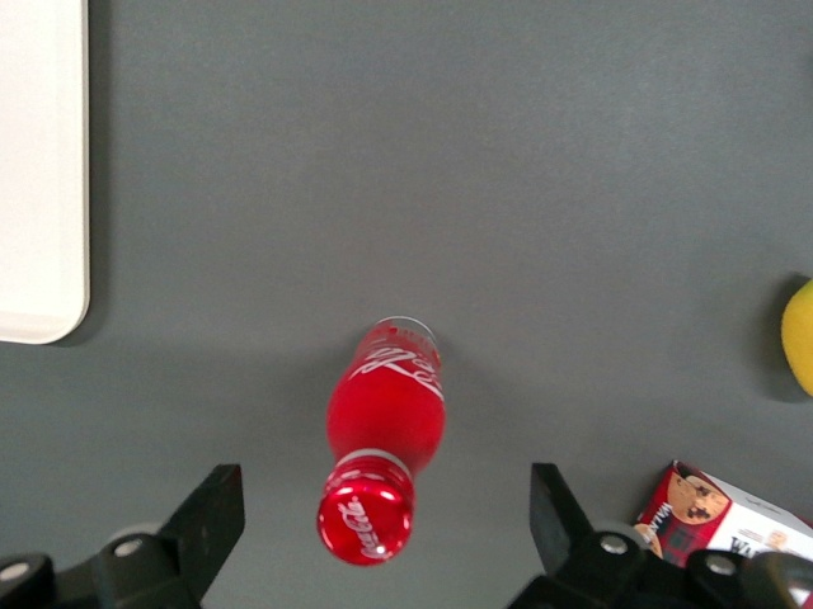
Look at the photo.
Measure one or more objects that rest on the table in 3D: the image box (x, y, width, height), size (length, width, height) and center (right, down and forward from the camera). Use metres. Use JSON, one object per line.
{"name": "red coca-cola bottle", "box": [318, 317, 127, 249], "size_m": [0.049, 0.042, 0.177], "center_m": [-0.008, 0.040, 0.232]}

